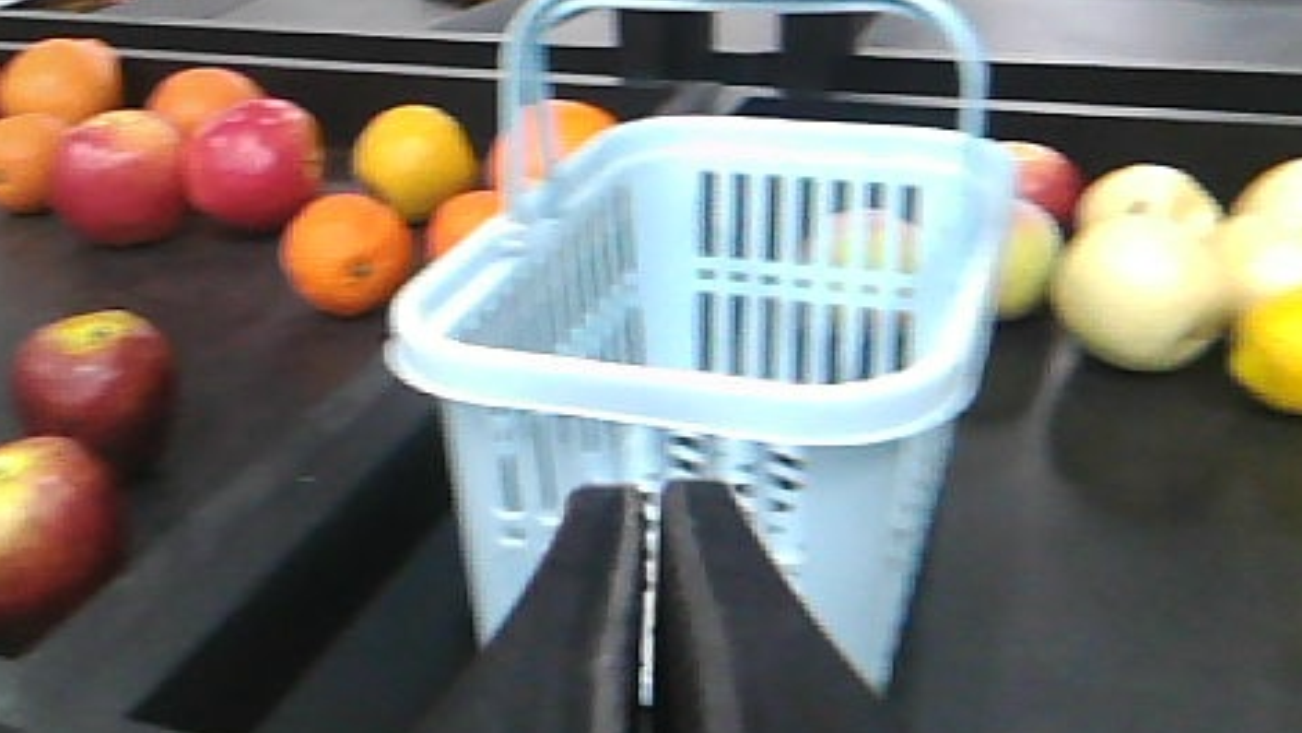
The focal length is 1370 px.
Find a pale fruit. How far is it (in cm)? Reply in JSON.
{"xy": [1140, 297], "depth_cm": 70.1}
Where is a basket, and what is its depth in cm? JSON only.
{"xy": [736, 300], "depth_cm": 70.5}
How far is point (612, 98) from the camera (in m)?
1.058
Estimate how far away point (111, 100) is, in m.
1.172
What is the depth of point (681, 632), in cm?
9.5
